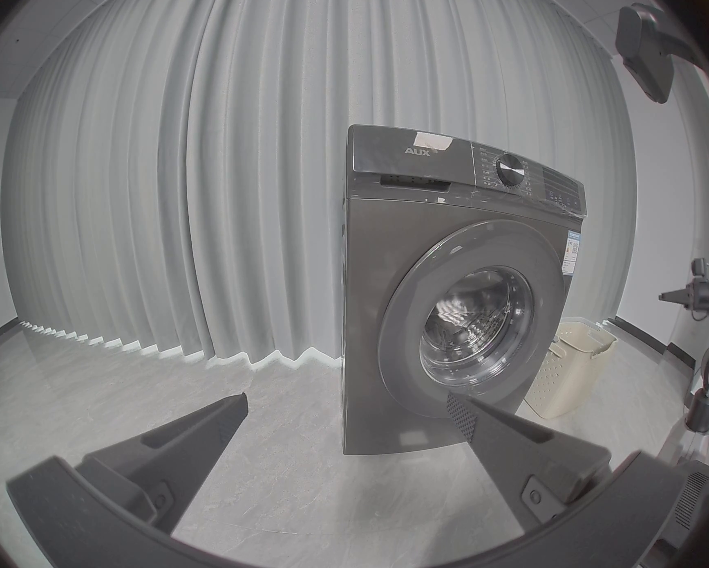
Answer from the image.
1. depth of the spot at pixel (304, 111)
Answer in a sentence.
Relative to the camera, the spot at pixel (304, 111) sits at a depth of 0.698 metres.
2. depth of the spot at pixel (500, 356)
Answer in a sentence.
Relative to the camera, the spot at pixel (500, 356) sits at a depth of 0.484 metres.
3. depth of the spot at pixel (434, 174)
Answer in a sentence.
Relative to the camera, the spot at pixel (434, 174) sits at a depth of 0.313 metres.
